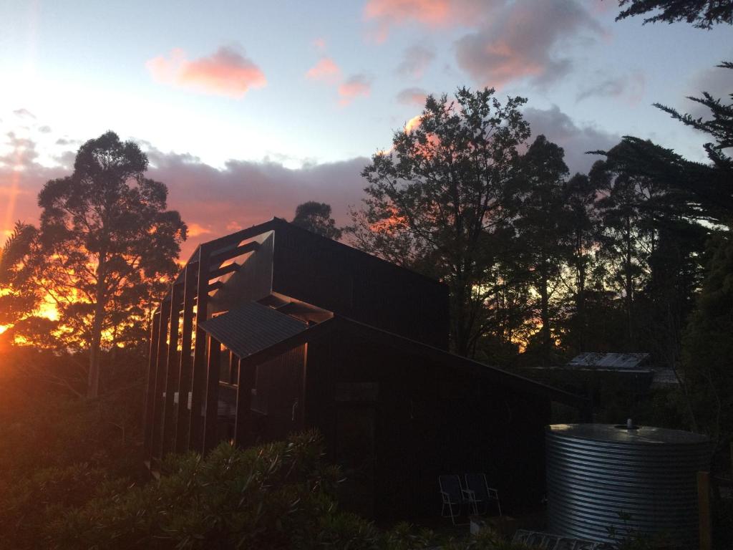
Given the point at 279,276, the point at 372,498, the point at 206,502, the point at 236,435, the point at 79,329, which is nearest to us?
the point at 206,502

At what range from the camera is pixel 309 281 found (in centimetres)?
1363

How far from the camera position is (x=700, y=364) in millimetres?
12266

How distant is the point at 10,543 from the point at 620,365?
2643 centimetres

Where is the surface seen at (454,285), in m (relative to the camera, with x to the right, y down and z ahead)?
(3.33, 0.39, 21.41)

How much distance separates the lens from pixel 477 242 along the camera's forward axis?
21.3m

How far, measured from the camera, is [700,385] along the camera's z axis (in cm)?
1263

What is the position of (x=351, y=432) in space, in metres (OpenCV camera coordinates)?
(-0.27, 2.95, 10.62)

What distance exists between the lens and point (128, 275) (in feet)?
94.5

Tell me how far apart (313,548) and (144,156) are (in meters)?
30.3

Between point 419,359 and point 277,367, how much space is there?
357cm

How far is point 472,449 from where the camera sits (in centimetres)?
1145

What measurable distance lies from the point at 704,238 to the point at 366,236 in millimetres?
12644

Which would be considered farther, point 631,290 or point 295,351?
point 631,290

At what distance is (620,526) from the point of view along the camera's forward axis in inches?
339

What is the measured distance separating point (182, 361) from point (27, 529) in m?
8.21

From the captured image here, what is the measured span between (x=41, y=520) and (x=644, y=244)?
3983 centimetres

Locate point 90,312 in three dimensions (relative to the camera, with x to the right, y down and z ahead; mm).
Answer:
(-13545, 1845, 27859)

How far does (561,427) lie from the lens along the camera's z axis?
10711 mm

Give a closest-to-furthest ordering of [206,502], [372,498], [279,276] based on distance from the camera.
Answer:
[206,502] → [372,498] → [279,276]

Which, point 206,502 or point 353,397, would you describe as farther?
point 353,397

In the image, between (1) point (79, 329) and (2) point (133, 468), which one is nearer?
(2) point (133, 468)

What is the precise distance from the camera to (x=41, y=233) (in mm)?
27656
